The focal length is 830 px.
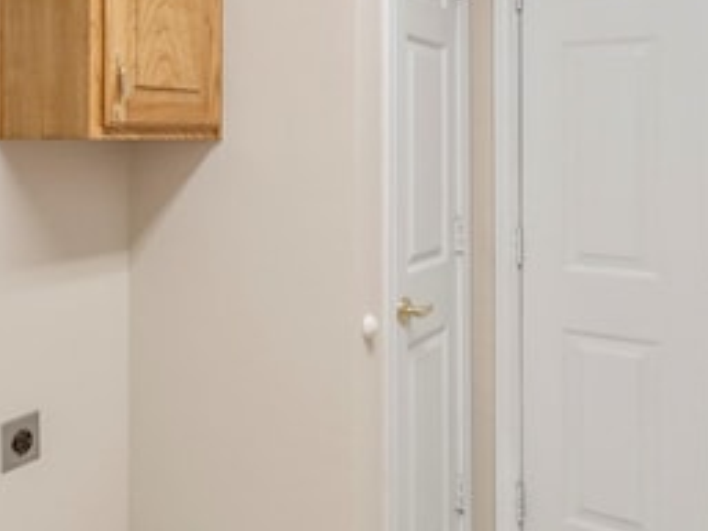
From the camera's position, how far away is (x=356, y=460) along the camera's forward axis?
6.44ft

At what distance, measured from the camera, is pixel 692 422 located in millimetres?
2461

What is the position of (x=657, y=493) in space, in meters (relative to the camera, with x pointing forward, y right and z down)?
(2.52, 0.77, 0.59)

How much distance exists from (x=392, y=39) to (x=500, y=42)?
2.02 feet

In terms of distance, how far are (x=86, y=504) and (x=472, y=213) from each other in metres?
1.37

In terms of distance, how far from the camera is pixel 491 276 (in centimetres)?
260

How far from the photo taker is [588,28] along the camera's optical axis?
240cm

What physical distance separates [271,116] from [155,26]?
359mm

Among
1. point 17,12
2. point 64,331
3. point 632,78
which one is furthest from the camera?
point 632,78

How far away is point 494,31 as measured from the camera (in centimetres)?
248

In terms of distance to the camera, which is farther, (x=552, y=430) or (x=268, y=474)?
(x=552, y=430)

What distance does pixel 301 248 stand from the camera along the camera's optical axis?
1945 millimetres

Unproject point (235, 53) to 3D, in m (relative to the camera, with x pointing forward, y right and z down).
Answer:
(1.96, -0.29, -0.52)

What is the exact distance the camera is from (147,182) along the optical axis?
2129 mm

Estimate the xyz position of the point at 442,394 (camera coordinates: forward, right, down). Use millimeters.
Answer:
(2467, 223, 346)

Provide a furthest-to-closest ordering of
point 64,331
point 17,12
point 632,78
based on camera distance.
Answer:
point 632,78, point 64,331, point 17,12

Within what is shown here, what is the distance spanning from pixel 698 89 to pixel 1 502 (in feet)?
6.56

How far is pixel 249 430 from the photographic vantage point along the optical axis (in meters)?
2.07

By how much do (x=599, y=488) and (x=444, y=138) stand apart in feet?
3.48

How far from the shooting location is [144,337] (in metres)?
2.19

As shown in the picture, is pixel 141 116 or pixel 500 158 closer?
pixel 141 116

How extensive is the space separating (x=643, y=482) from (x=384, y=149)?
4.01ft
